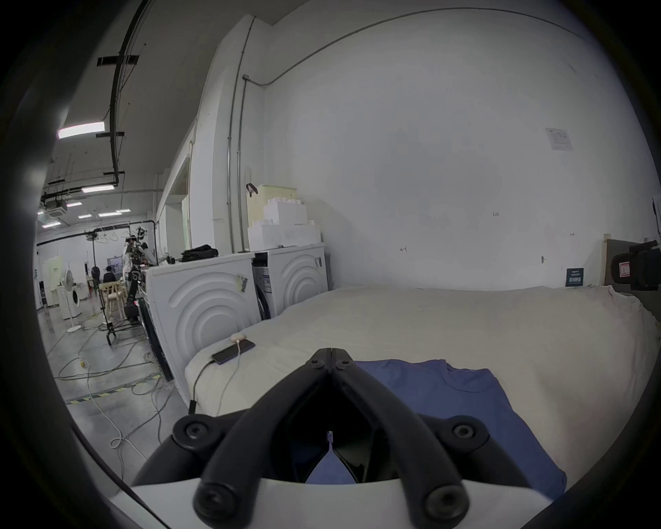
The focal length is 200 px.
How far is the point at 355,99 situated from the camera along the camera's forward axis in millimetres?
1256

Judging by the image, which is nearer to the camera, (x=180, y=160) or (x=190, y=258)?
(x=190, y=258)

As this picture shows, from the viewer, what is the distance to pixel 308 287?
135.5 centimetres

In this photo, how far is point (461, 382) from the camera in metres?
0.343

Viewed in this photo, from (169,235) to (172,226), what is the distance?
0.201m

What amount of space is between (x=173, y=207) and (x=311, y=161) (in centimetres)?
386.5

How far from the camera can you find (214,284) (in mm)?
799

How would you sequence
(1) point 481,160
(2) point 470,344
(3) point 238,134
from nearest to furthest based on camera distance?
(2) point 470,344 → (1) point 481,160 → (3) point 238,134

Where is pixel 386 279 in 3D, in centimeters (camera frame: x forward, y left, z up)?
(138.9, -40.7, -10.2)

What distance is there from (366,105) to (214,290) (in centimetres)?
169.1

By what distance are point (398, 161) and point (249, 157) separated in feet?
5.249

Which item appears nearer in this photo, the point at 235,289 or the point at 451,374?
the point at 451,374

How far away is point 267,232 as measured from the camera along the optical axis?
1.120 meters

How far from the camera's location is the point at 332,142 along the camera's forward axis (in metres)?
1.460

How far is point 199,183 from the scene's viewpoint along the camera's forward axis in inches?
69.10

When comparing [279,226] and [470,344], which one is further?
[279,226]

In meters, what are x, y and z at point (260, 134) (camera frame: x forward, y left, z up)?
(1.924, 0.857, 1.584)

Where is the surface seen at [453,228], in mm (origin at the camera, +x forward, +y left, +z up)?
(1066, -771, 234)

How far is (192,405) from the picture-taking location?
1.396ft

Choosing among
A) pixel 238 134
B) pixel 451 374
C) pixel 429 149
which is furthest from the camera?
pixel 238 134

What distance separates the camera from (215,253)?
1.033m

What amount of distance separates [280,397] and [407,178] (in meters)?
1.399

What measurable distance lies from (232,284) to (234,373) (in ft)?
1.599
